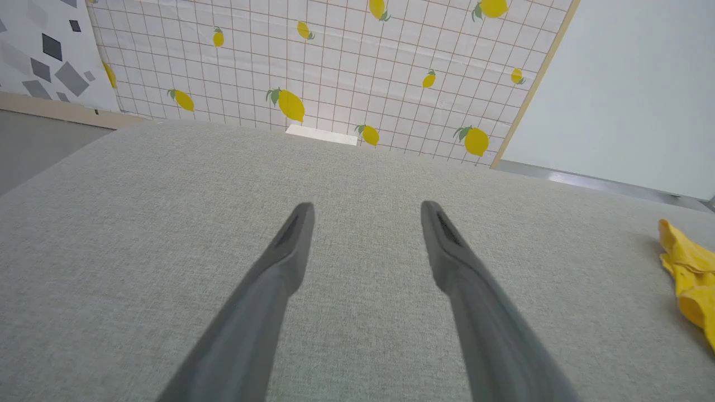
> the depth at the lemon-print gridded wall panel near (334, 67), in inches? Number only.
29.3
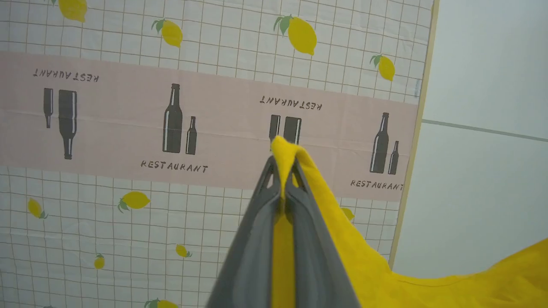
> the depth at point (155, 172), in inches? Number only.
22.3
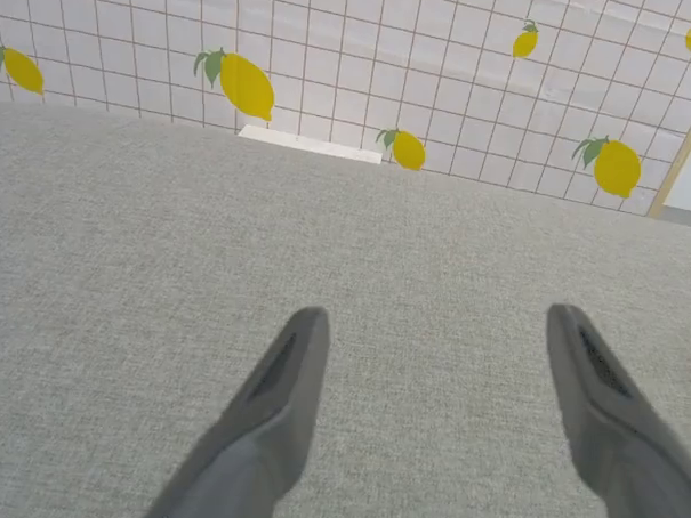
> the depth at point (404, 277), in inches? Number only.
10.3
